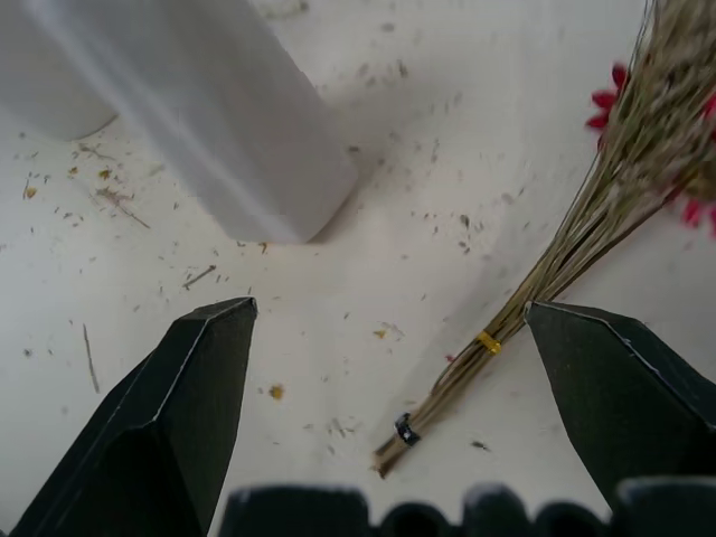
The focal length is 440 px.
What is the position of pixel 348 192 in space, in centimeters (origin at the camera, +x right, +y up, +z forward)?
(-0.3, 3.7, 22.3)

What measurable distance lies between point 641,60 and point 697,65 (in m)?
0.02

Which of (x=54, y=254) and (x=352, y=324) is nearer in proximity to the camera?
(x=352, y=324)

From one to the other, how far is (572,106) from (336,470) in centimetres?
20.6

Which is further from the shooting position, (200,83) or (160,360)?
(200,83)

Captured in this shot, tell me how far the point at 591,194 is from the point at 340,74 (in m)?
0.15

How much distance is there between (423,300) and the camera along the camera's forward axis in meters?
0.21

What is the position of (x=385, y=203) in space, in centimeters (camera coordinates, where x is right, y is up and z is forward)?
(1.5, 3.2, 22.4)

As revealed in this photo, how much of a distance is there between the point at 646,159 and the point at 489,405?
4.52 inches

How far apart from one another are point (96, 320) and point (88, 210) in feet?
0.22

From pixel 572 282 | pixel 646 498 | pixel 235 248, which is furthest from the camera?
pixel 235 248

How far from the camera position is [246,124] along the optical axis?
151 millimetres

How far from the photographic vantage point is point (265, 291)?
0.724 ft

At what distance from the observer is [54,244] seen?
0.25m

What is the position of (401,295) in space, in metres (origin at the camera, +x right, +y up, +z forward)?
(0.022, -0.013, 0.209)

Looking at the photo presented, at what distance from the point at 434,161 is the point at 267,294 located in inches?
4.24

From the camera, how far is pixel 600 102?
216 millimetres

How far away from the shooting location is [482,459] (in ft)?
0.59

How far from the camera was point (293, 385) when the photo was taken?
0.673ft

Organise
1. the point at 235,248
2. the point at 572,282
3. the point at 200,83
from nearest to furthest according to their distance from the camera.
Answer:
1. the point at 200,83
2. the point at 572,282
3. the point at 235,248

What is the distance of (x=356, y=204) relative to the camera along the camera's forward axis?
0.741ft

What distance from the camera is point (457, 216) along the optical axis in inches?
8.46

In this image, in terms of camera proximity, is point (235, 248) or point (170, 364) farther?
point (235, 248)
